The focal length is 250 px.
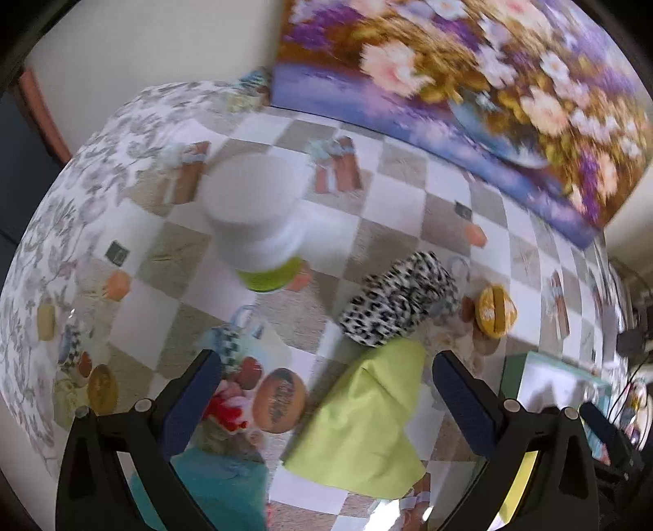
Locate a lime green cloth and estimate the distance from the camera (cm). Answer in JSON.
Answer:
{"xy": [363, 421], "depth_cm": 16.7}

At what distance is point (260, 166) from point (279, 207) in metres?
0.030

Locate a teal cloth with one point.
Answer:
[220, 490]

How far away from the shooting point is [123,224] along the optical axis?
0.193 metres

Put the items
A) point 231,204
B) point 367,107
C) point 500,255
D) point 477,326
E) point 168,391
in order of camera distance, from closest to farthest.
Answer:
point 168,391, point 231,204, point 477,326, point 500,255, point 367,107

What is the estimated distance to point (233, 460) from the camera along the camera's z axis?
0.470 ft

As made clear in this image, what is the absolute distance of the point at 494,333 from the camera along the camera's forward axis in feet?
0.635

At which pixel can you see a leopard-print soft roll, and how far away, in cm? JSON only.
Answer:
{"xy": [400, 302], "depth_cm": 17.8}

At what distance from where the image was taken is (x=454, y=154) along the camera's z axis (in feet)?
0.906

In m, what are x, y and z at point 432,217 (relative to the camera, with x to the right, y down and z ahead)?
(0.115, -0.068, 0.247)

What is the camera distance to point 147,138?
0.262 metres

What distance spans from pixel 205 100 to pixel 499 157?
18.00 inches

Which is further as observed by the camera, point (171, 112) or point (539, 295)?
point (171, 112)

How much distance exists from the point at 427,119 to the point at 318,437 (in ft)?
1.183

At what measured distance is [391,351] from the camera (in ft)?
0.604

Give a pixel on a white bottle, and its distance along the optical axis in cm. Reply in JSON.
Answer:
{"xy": [257, 221], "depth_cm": 11.0}

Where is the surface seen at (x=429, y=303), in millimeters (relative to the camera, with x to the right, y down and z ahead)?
(85, 19, 190)

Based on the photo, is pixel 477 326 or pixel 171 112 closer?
pixel 477 326

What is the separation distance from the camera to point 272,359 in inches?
7.33

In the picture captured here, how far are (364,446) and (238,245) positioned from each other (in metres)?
0.170

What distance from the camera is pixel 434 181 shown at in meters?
0.267
